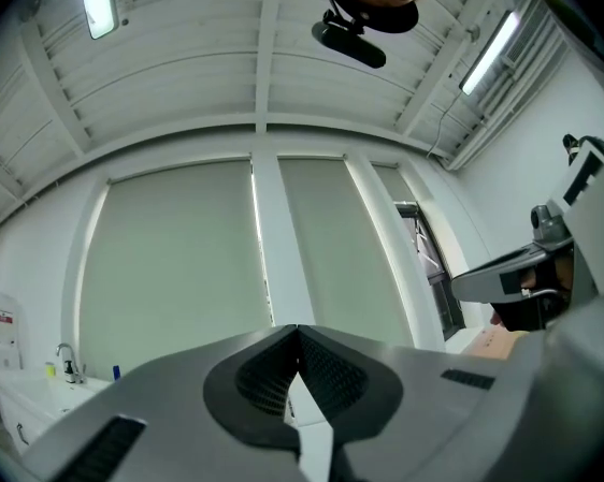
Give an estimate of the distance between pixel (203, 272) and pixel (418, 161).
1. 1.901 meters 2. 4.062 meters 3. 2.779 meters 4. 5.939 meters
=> 3
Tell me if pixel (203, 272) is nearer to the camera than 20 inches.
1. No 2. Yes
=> 1
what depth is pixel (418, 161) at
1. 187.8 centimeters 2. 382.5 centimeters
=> 1
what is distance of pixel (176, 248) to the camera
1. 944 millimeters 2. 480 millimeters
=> 1
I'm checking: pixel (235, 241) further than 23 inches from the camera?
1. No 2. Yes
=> 2
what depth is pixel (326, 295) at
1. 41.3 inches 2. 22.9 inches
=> 1
